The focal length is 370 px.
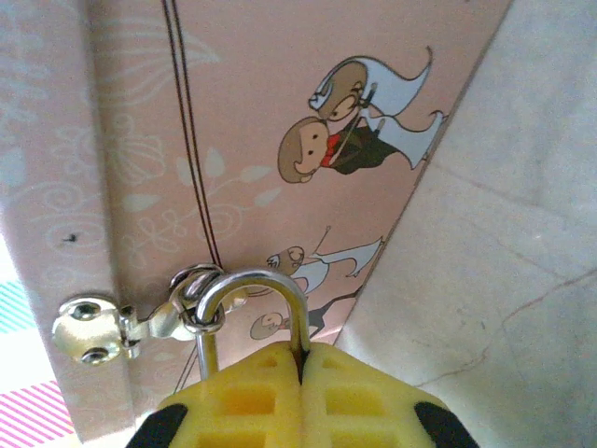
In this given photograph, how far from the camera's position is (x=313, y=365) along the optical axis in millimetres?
78

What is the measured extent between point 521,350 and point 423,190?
42 millimetres

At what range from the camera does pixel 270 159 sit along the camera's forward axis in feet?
0.235

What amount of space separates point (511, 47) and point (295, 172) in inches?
1.89

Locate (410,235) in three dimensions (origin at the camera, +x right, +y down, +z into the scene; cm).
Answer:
(3.1, 0.3, 9.9)

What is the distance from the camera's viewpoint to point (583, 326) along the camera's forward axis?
0.065m

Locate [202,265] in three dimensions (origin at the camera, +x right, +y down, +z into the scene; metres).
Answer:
(-0.020, 0.009, 0.079)

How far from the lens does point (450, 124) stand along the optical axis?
0.084m

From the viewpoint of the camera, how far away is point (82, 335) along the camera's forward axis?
73 millimetres

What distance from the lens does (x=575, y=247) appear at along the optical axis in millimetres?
64

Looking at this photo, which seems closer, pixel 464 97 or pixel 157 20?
pixel 157 20

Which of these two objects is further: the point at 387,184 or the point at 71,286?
the point at 387,184

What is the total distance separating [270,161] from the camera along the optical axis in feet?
0.236

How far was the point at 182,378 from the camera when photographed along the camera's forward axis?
10.3 centimetres

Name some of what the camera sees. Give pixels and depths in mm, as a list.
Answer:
- padlock [251, 298]: 93 mm
- hasp [140, 325]: 79 mm

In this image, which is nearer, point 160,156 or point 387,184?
point 160,156

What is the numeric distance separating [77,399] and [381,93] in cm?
9.9

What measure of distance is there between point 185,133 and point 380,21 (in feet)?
0.125
